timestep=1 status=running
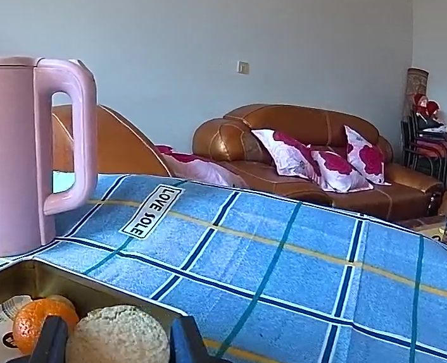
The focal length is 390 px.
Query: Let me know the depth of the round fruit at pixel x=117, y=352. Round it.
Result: 0.1 meters
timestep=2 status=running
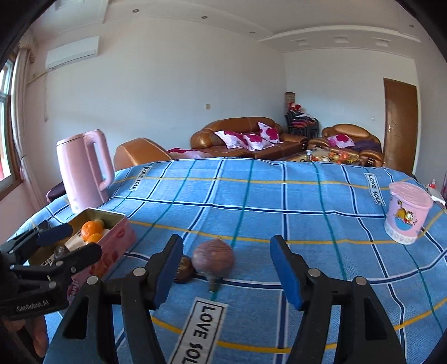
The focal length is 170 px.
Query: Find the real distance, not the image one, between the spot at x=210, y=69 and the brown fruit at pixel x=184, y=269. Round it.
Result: 3.1 meters
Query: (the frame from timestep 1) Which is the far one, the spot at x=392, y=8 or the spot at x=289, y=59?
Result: the spot at x=392, y=8
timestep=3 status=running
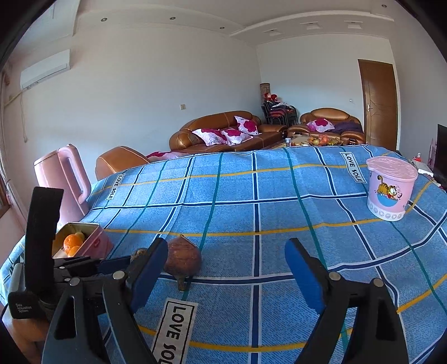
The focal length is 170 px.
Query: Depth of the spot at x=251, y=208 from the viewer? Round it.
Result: 0.3 meters
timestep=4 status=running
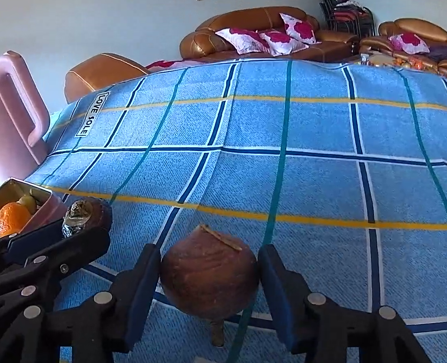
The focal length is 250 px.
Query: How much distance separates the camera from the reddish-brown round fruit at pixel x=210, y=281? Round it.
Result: 0.1 meters
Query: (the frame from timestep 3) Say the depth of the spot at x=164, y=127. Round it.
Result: 2.4 meters
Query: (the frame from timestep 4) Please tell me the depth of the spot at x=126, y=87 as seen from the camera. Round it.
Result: 0.4 meters
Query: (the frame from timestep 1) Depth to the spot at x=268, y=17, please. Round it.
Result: 2.9 meters
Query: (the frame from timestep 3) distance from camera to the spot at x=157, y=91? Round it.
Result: 2.1 meters
